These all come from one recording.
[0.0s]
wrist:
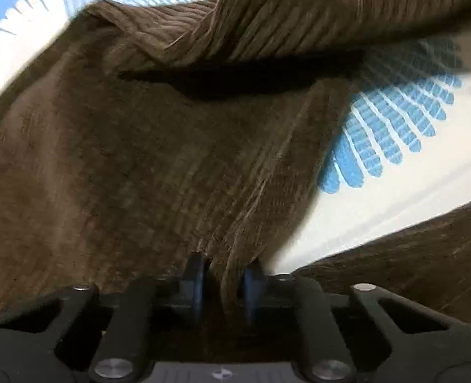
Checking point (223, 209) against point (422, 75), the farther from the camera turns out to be point (422, 75).
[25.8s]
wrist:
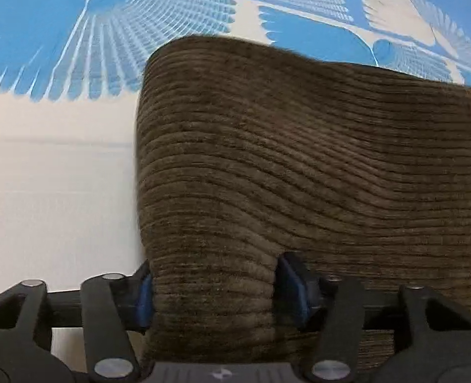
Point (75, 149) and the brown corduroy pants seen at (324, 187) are 16.2cm apart.
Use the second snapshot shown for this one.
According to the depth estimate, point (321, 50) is 35.4cm from the camera.
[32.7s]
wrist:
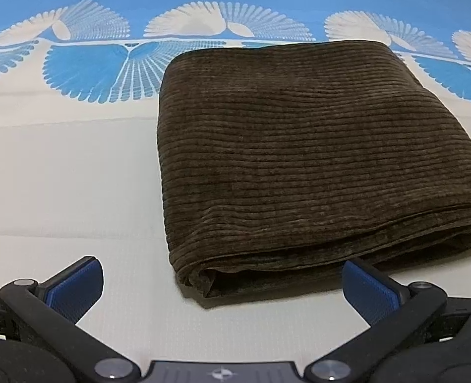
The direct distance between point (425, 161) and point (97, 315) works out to 30.7cm.
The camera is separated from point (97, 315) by 26.9cm.
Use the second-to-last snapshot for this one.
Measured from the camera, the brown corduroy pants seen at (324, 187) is 16.9cm away.
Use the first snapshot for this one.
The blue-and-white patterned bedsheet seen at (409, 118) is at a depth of 20.3cm.
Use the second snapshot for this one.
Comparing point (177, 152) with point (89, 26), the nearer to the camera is point (177, 152).
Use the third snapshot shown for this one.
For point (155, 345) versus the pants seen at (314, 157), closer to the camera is point (155, 345).
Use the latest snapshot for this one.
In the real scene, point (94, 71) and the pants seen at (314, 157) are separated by 34.7cm, point to point.
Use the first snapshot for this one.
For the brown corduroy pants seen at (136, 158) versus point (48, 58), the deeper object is point (48, 58).
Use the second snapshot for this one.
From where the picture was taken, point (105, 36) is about 27.7cm away.
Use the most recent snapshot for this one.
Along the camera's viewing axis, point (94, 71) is 48.0cm out.
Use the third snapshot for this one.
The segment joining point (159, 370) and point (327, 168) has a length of 25.8cm.
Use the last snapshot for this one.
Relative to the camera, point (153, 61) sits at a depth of 50.3cm.
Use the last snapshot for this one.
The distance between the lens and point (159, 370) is 6.1cm.
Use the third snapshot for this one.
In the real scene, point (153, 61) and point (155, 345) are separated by 39.2cm, point to point.
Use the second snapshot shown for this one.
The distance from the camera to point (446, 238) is 18.2cm.
